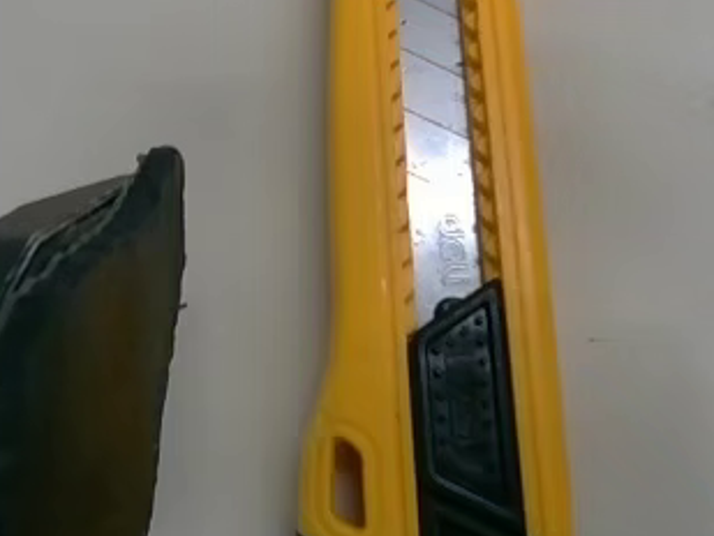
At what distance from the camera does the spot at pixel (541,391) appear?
114mm
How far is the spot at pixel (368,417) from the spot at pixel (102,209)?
47mm
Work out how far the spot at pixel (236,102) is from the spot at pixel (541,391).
60mm
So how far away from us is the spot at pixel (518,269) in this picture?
119mm
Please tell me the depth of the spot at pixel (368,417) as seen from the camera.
114mm
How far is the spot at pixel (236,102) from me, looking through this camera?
133mm
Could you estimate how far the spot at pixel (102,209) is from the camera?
82mm
